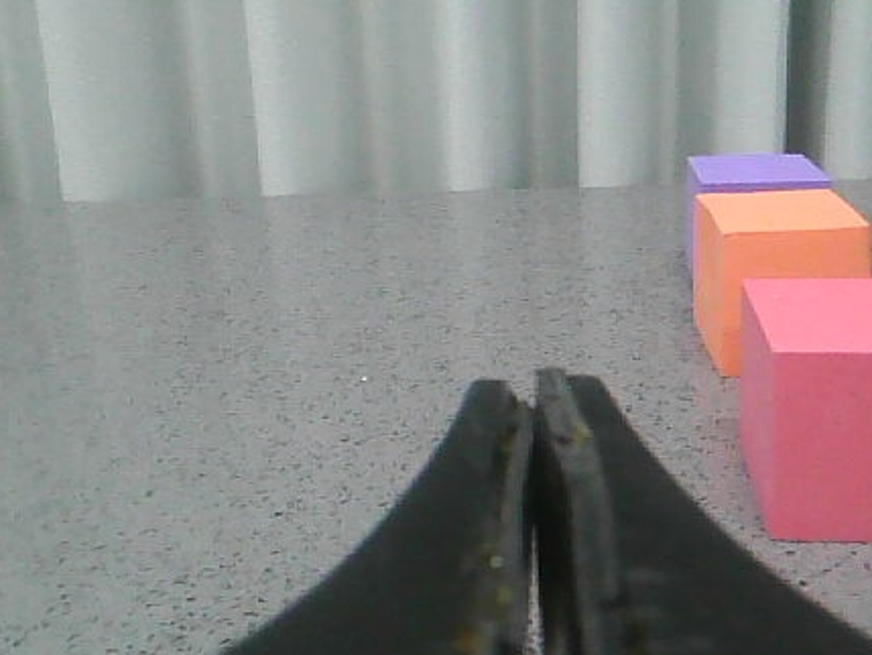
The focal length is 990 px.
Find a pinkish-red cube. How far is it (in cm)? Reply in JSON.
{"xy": [864, 373], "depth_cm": 27.9}
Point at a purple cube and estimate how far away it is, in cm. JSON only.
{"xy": [712, 171], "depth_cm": 49.4}
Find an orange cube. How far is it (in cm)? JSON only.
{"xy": [761, 232], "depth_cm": 39.0}
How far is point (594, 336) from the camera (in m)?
0.45
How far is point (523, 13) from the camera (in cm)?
72.0
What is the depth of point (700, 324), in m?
0.45
